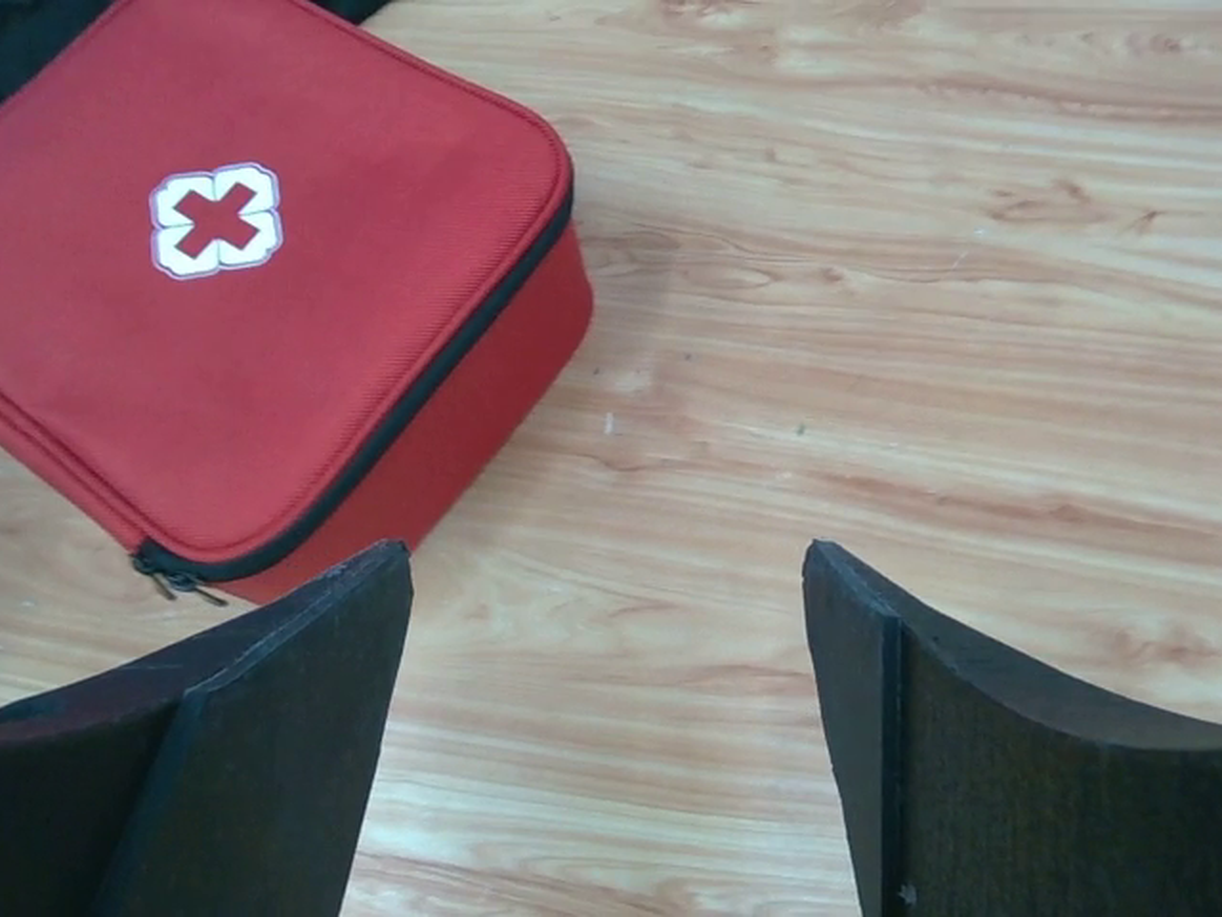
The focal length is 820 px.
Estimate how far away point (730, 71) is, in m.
0.476
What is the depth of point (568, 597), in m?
0.367
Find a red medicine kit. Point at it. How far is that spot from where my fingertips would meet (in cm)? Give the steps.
Where the fingertips would meet: pixel (605, 562), depth: about 14.9 cm
Red medicine kit: pixel (220, 276), depth: about 32.8 cm
Ahead = object depth - fingertip depth = 32.8 - 14.9 = 17.9 cm
Right of the fingertips: about -16.2 cm
Down from the fingertips: about -9.1 cm
Distance = sqrt(ahead^2 + right^2 + down^2) = sqrt(17.9^2 + (-16.2)^2 + (-9.1)^2) = 25.8 cm
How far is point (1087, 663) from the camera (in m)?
0.344
